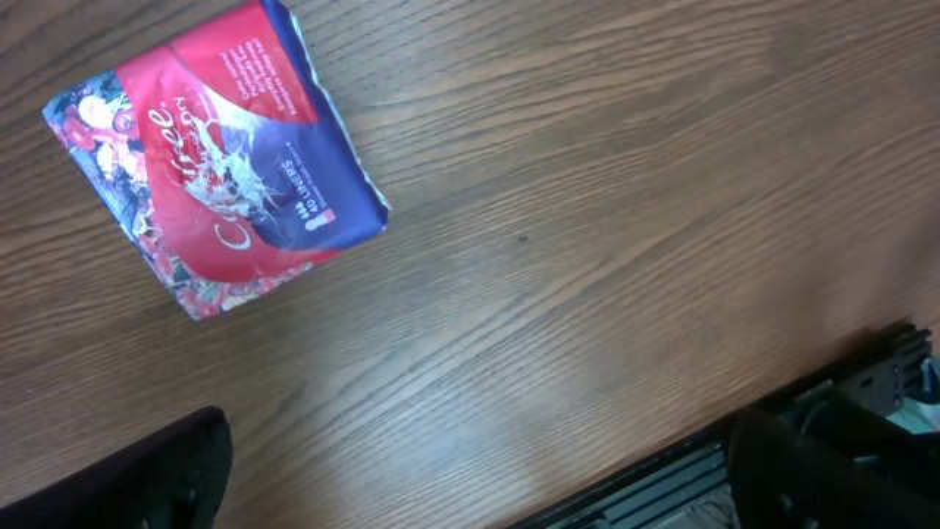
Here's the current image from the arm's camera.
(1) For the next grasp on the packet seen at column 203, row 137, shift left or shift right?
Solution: Hmm, left.
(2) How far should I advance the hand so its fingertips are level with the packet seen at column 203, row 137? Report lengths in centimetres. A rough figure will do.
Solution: Approx. 16 cm.
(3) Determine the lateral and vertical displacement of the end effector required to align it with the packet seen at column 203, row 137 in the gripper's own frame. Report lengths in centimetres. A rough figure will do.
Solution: Move the gripper 13 cm to the left and 3 cm up.
